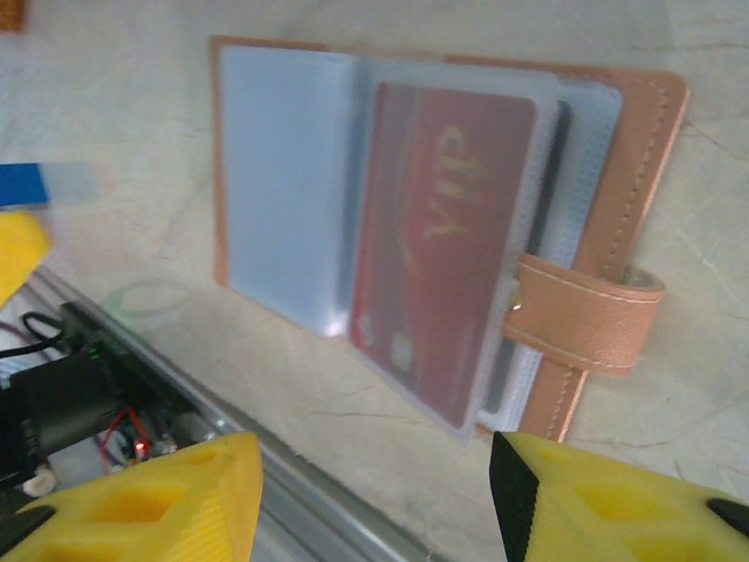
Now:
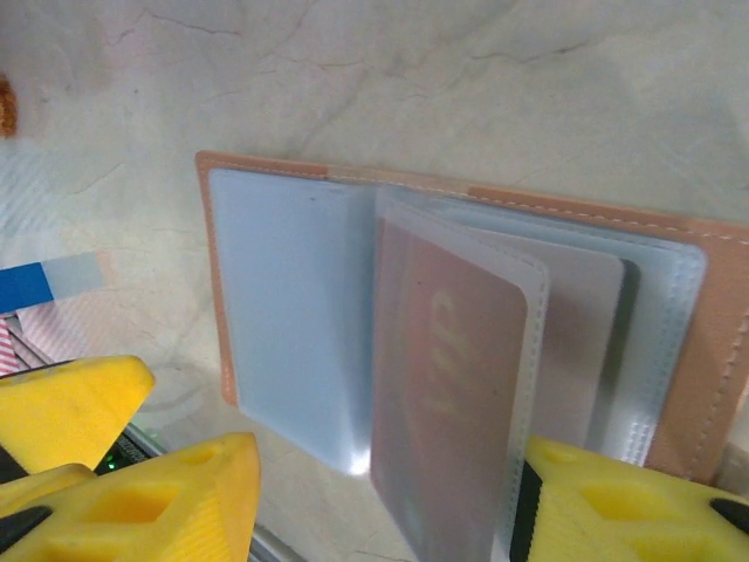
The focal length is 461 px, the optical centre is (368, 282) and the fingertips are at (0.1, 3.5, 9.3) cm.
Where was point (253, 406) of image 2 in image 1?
[242, 279]
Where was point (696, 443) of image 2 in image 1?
[610, 251]
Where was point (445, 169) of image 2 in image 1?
[415, 44]
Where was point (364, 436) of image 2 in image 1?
[343, 295]
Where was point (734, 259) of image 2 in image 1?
[643, 97]
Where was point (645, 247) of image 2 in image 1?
[577, 91]
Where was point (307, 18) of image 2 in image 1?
out of view
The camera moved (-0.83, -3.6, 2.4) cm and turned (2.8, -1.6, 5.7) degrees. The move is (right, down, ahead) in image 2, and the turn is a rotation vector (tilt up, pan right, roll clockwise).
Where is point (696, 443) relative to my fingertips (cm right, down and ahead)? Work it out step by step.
Match in image 1: (610, 251)
Lens distortion: small
With the camera's turn undone = (610, 251) rotated by (-2.8, 1.6, -5.7) degrees = (623, 248)
Parallax in y = 248 − 443 = -195 px
Pixels from centre = 248 − 282 = -34 px
Depth = (focal length × move down − pixels from centre × move ahead) / parallax = (461 × (-3.6) − (-34) × 2.4) / (-195) = (-1659.6 − (-81.6)) / (-195) = -1578 / (-195) = 8.1 cm
Right of the camera = (x − centre x) × depth / focal length = (696 − 368) × 8.1 / 461 = 5.8 cm
Down from the camera = (y − centre y) × depth / focal length = (443 − 282) × 8.1 / 461 = 2.8 cm
From the fingertips = (right, down, depth) − fingertips = (5.8, 2.8, 8.1) − (0.1, 3.5, 9.3) = (5.7, -0.7, -1.2) cm
If I closed now, would that point be between the fingertips? no
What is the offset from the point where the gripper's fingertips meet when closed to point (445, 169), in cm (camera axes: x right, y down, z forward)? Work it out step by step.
Match in image 1: (415, 44)
Lens distortion: small
With the camera's turn undone = (415, 44) rotated by (-2.8, 1.6, -5.7) degrees = (404, 67)
Parallax in y = 67 − 169 = -102 px
Pixels from centre = 67 − 282 = -215 px
Depth = (focal length × move down − pixels from centre × move ahead) / parallax = (461 × (-3.6) − (-215) × 2.4) / (-102) = (-1659.6 − (-516)) / (-102) = -1143.6 / (-102) = 11.2 cm
Right of the camera = (x − centre x) × depth / focal length = (445 − 368) × 11.2 / 461 = 1.9 cm
Down from the camera = (y − centre y) × depth / focal length = (169 − 282) × 11.2 / 461 = -2.7 cm
From the fingertips = (right, down, depth) − fingertips = (1.9, -2.7, 11.2) − (0.1, 3.5, 9.3) = (1.8, -6.2, 1.9) cm
If I closed now, would that point be between the fingertips? no
